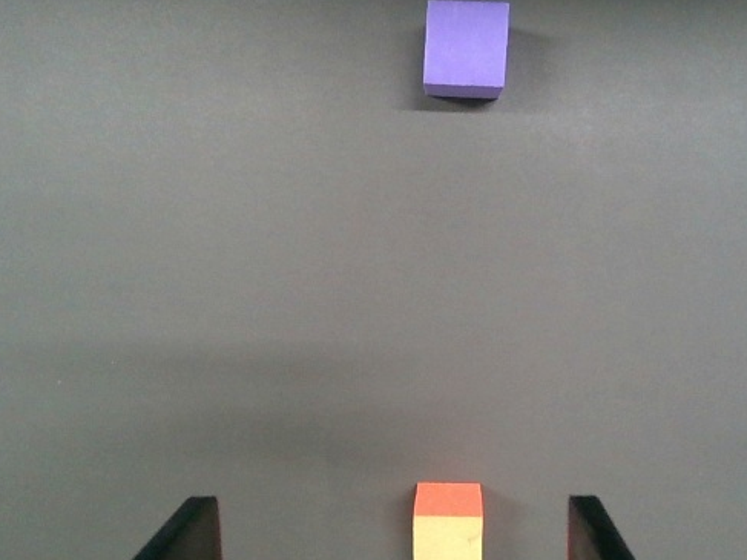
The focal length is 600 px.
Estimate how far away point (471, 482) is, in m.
0.565
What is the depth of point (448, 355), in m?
0.543
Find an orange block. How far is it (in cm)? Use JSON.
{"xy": [447, 530], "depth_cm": 50.9}
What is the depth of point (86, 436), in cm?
57.8
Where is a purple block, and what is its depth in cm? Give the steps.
Pixel: (467, 48)
Edges: (423, 47), (506, 51)
Apparent size = sqrt((506 - 423)^2 + (51 - 47)^2) = 83 px
Physical size: about 6.1 cm
Distance from the camera = focal length * physical size / apparent size = 600 * 6.1 / 83 = 44.1 cm
